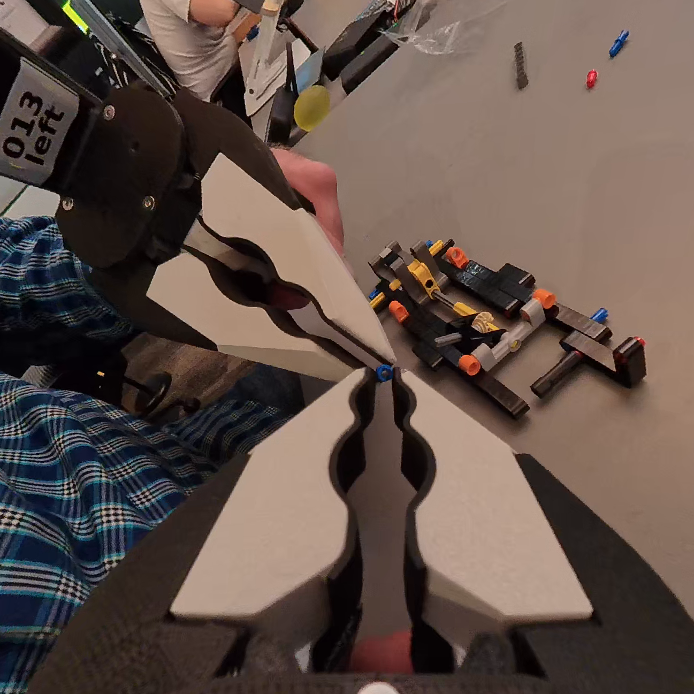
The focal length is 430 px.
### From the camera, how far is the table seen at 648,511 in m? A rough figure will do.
roughly 0.14 m

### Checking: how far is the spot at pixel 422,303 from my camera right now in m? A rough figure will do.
roughly 0.27 m

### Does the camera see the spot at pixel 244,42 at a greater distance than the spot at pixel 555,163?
yes

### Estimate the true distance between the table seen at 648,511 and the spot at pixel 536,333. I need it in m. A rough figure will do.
roughly 0.10 m

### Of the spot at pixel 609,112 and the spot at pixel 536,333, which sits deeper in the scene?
the spot at pixel 609,112

